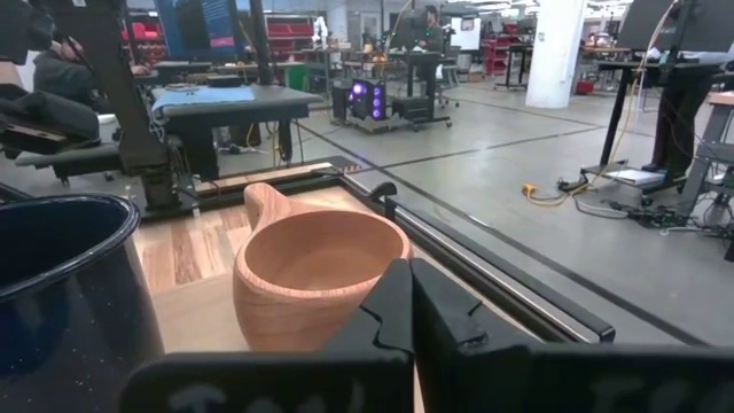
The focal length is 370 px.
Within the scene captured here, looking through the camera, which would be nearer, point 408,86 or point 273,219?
point 273,219

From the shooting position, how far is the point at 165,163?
651 mm

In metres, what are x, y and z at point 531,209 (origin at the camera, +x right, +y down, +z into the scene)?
(1.126, 0.011, 2.547)

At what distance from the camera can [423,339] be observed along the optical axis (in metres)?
0.082

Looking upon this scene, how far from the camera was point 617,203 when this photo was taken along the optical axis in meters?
2.540

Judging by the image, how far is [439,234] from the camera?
1.886ft

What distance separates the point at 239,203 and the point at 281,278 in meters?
0.587

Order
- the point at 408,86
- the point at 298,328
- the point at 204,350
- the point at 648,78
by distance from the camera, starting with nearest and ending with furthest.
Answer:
the point at 298,328, the point at 204,350, the point at 648,78, the point at 408,86

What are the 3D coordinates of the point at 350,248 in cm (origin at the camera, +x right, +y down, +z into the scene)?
(-1.1, 2.4, 22.3)

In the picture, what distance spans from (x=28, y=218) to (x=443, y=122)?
471.9 cm

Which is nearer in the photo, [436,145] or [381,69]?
[436,145]

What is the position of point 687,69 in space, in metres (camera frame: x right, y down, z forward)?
(1.989, -0.861, 2.283)

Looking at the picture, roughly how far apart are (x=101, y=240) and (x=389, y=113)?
434.4 cm

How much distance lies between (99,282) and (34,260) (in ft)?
0.267

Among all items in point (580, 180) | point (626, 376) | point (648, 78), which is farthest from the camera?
point (580, 180)

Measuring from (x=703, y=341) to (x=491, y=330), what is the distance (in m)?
1.988

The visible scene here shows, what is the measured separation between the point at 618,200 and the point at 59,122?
308.6 cm

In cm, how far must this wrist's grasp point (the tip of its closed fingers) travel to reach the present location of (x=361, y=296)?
5.0

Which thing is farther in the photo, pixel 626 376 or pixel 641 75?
pixel 641 75

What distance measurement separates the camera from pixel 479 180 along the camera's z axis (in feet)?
9.896

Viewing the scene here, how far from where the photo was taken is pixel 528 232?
2.277m

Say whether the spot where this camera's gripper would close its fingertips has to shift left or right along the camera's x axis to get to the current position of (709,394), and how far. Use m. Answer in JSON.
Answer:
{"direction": "right", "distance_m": 0.022}

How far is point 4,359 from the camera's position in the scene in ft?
0.415

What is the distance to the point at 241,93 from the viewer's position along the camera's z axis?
1175mm

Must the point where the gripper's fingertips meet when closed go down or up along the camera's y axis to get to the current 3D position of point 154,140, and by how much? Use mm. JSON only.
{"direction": "up", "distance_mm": 131}

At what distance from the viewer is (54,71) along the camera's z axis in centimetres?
258.3

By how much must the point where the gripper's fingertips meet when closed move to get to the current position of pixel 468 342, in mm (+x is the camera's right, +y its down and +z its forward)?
(6, 4, -49)
